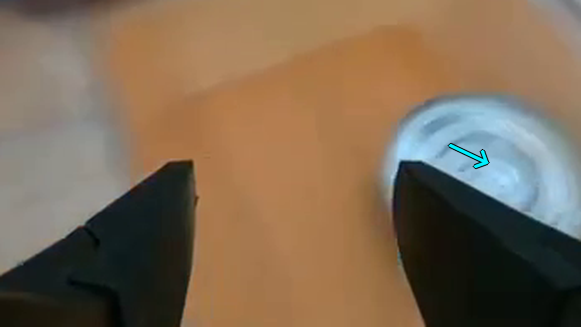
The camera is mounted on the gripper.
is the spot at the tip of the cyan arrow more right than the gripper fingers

Yes

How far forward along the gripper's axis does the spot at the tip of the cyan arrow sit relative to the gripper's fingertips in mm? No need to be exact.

~106 millimetres

